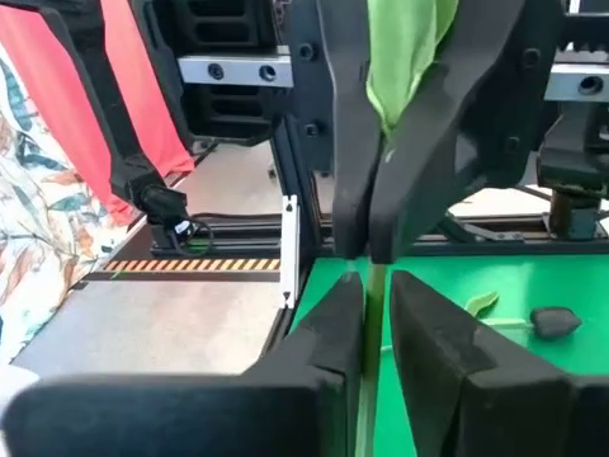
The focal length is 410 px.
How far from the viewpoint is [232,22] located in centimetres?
13.6

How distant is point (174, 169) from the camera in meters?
3.35

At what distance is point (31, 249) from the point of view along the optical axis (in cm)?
213.4

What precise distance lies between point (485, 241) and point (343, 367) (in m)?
0.52

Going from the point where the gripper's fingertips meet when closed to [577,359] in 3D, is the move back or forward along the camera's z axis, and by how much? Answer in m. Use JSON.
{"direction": "forward", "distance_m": 0.272}

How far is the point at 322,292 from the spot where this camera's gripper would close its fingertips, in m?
0.44

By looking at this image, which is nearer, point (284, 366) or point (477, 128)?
point (284, 366)

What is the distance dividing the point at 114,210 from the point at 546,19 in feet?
9.92

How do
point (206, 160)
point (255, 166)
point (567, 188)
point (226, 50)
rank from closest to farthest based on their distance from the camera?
point (226, 50) → point (567, 188) → point (255, 166) → point (206, 160)

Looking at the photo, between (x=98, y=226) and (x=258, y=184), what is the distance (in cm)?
103.1

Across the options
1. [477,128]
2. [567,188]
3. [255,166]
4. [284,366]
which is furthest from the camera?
[255,166]

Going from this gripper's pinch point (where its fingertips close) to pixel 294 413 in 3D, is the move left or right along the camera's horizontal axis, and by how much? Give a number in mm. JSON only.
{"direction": "left", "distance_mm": 18}

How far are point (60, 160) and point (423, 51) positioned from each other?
9.197 feet

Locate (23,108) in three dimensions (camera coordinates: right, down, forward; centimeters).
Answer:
(-149.9, -64.3, 227.6)

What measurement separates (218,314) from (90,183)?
2467 millimetres

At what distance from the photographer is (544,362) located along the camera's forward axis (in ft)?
0.20

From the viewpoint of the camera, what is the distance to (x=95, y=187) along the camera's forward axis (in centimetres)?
269.9

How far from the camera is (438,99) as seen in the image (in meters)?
0.07

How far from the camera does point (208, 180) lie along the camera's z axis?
302.7 centimetres

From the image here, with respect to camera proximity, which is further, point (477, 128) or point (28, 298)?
point (28, 298)

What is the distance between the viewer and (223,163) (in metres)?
3.28

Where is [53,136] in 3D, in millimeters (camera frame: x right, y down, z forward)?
(-1439, -532, 2444)

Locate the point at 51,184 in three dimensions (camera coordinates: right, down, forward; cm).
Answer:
(-140.5, -24.5, 236.6)

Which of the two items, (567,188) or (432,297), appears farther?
(567,188)

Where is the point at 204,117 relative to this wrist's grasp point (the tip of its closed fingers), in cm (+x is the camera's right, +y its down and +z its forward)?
(-5.6, -6.0, 5.1)

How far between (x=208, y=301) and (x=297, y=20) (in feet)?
1.70

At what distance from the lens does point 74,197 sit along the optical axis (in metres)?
2.50
